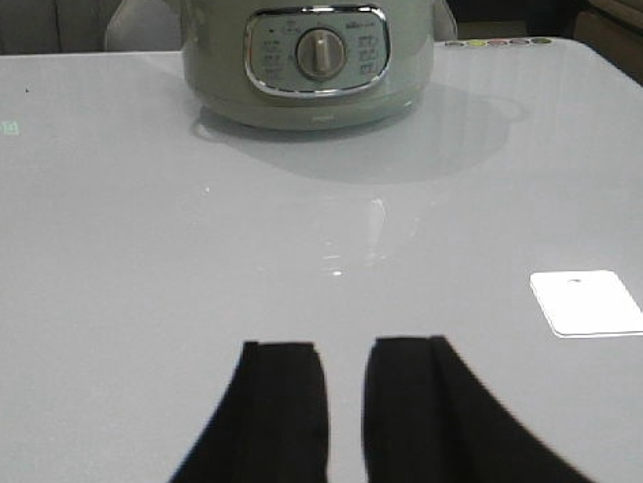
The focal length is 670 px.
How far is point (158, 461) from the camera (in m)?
0.304
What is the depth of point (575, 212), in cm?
49.1
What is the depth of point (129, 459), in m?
0.305
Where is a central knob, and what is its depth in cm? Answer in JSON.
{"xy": [319, 46], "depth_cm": 54.0}
